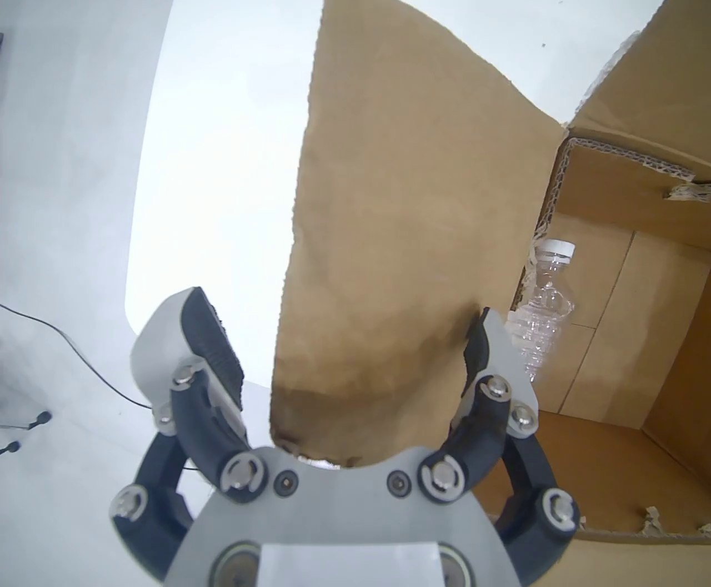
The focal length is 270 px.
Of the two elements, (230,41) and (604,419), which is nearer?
(230,41)

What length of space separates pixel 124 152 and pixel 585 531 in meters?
1.408

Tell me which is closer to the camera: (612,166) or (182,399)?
(182,399)

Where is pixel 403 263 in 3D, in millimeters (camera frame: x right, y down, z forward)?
(20, -11, 96)

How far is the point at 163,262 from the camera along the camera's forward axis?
12.81 inches

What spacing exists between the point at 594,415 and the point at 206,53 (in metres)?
0.610

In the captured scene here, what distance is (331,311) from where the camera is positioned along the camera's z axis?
0.306ft

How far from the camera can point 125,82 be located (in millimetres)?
850

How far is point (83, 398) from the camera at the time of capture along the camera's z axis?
1185 millimetres

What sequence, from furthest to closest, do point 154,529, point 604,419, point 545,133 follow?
point 604,419 > point 545,133 > point 154,529

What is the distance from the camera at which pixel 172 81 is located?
0.914ft

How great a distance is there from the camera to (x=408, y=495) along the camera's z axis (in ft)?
0.192

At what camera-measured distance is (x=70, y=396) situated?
119.5cm

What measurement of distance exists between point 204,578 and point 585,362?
389 mm

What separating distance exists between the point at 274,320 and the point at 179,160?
0.215 m

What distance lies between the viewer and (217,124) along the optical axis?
283 millimetres

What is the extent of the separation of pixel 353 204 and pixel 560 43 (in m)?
0.332

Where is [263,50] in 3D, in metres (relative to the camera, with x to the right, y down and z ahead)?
(-0.087, -0.255, 0.262)

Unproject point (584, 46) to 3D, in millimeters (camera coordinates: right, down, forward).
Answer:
(234, -244, 226)

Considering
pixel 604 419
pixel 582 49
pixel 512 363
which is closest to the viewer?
pixel 512 363

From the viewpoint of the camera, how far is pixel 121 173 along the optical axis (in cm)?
92.5

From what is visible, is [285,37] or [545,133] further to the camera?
[285,37]

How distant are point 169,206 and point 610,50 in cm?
50.0
